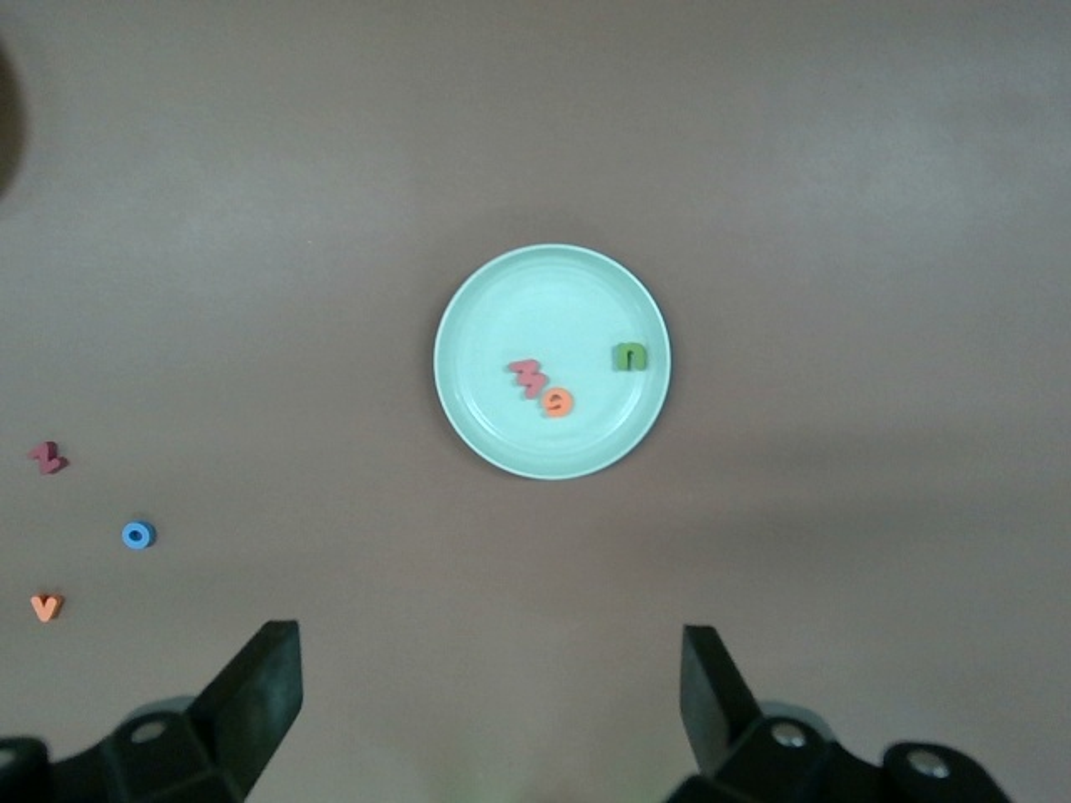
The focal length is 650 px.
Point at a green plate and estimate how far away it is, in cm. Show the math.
Pixel: (501, 318)
Edges: (434, 362), (670, 362)
Size in the image = 670 - 434 = 236 px
Physical size: about 19.8 cm
Distance from the camera = focal length * physical size / size in the image = 650 * 19.8 / 236 = 54.5 cm
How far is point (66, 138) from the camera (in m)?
0.535
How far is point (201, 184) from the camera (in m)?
0.541
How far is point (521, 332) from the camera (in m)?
0.558
